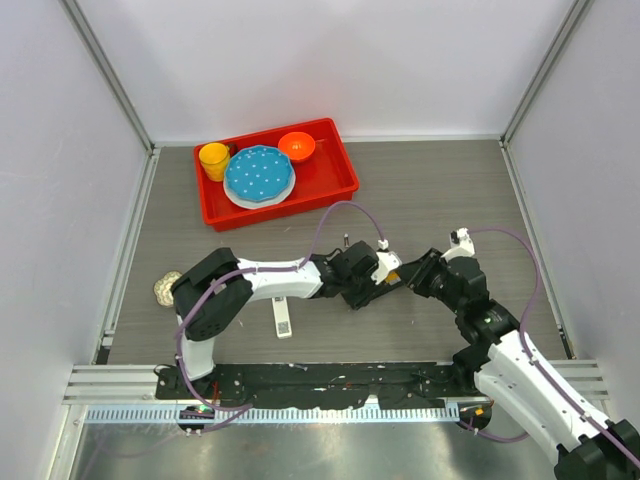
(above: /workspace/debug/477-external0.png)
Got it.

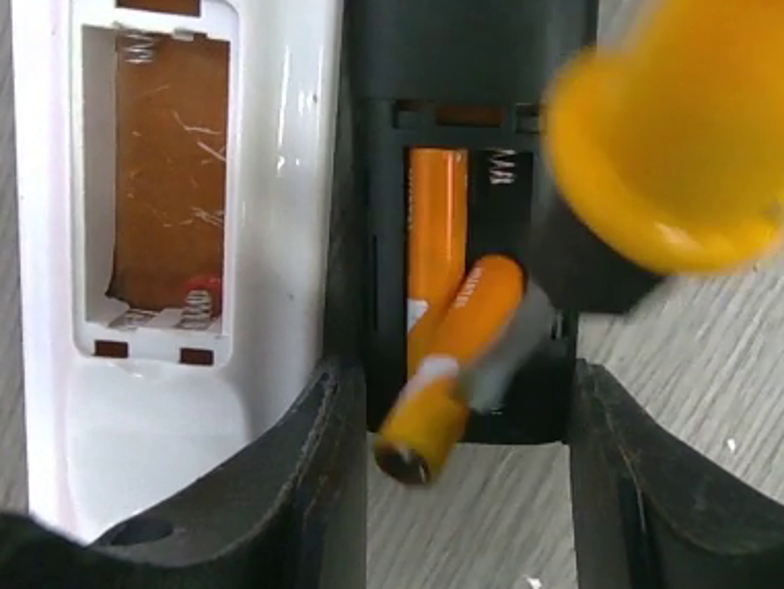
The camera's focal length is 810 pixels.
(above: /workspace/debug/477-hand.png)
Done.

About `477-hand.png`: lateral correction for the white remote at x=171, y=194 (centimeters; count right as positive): -4.9
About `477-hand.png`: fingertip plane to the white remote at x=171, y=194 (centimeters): 1.4
